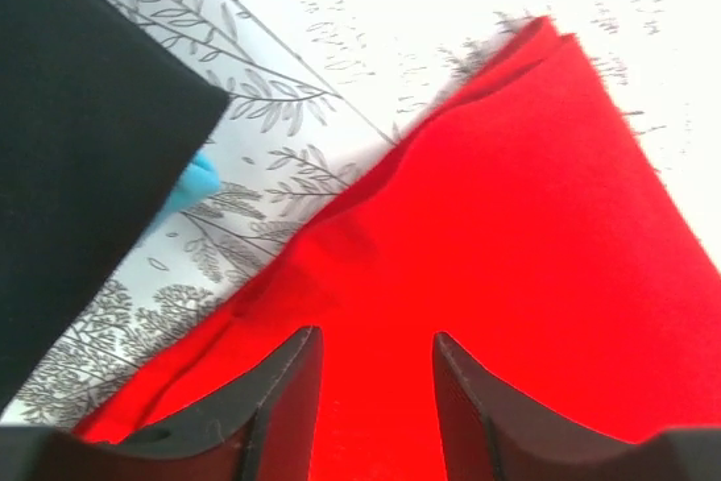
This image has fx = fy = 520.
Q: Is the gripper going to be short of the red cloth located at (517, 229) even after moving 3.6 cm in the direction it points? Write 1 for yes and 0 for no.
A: 1
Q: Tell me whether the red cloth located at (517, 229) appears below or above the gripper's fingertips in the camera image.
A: above
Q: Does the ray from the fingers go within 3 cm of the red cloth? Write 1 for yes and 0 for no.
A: 0
